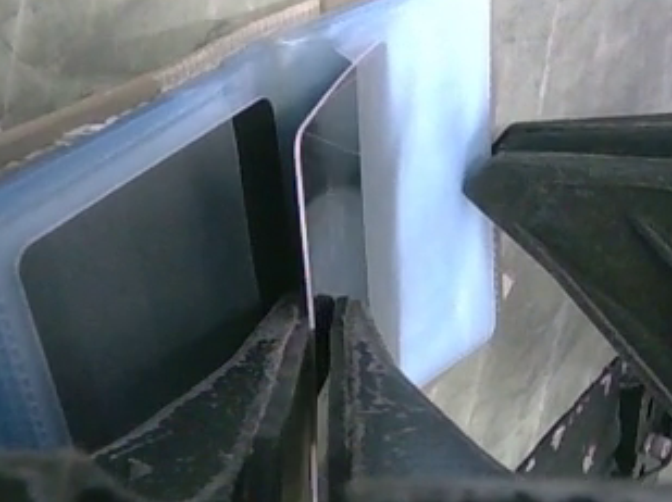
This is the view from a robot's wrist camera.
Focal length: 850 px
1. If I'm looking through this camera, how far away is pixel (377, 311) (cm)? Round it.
Approx. 18 centimeters
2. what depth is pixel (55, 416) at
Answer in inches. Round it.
Approx. 5 inches
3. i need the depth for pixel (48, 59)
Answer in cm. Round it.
Approx. 12 centimeters
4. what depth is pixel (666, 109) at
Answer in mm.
Approx. 313 millimeters
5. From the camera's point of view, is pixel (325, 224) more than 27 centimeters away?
Nope
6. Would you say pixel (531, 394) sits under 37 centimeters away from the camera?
Yep
